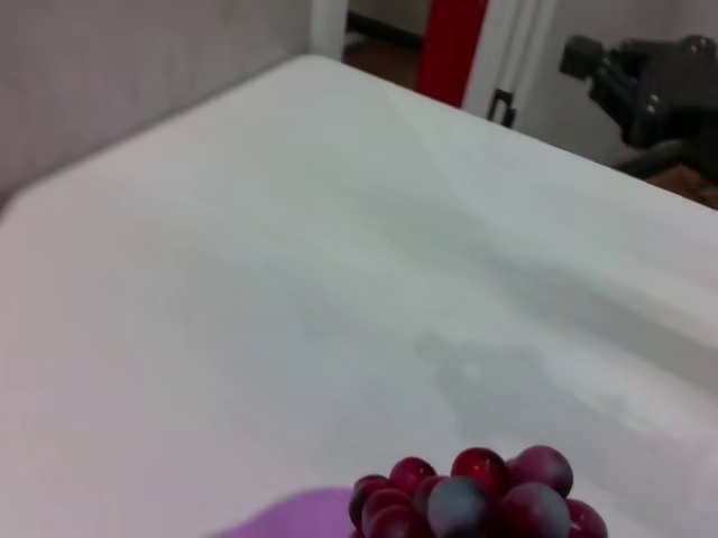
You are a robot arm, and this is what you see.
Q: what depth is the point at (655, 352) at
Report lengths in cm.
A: 49.7 cm
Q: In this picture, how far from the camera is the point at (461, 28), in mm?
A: 1247 mm
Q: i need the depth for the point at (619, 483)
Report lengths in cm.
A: 41.4 cm
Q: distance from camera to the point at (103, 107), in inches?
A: 23.5 in
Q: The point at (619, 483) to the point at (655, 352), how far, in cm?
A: 12.3 cm
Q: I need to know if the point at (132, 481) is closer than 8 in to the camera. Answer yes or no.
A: no
